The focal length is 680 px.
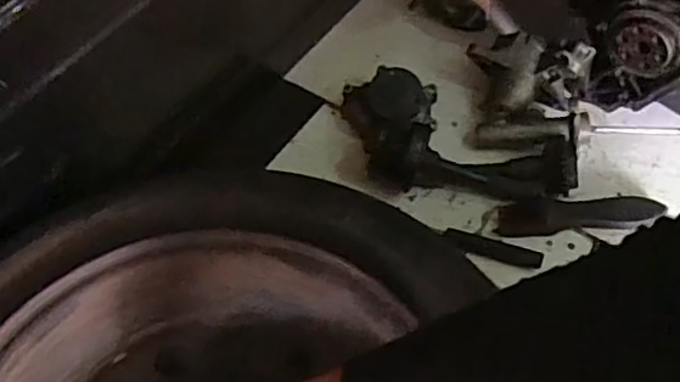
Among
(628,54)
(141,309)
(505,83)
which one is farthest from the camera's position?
(505,83)

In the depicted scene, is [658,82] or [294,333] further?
[658,82]

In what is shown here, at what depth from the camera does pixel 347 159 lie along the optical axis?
79.2 cm

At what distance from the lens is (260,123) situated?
85.0cm

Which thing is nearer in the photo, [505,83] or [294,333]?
[294,333]

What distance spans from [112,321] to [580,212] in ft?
1.609

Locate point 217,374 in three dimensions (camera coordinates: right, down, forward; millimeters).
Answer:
(-113, 168, 622)

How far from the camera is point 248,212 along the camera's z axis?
554 mm

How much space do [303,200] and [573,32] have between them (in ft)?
1.300

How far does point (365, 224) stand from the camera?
56.2 cm

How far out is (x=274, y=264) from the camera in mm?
549

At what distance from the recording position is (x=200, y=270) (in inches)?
22.24

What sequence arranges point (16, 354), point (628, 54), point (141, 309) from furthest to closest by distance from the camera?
1. point (628, 54)
2. point (141, 309)
3. point (16, 354)

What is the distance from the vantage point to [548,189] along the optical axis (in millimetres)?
751

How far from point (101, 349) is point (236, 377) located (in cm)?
12.5

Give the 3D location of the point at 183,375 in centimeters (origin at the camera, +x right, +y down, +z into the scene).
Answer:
(-14.4, 16.9, 61.8)

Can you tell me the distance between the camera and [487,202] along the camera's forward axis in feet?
2.518

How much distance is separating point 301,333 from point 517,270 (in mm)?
253

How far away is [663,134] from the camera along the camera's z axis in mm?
786

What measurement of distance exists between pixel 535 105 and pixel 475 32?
0.404ft

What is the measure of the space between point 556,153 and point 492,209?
96 millimetres

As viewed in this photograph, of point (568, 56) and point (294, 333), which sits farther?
point (568, 56)

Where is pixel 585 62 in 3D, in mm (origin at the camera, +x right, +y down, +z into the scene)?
(277, -145, 765)
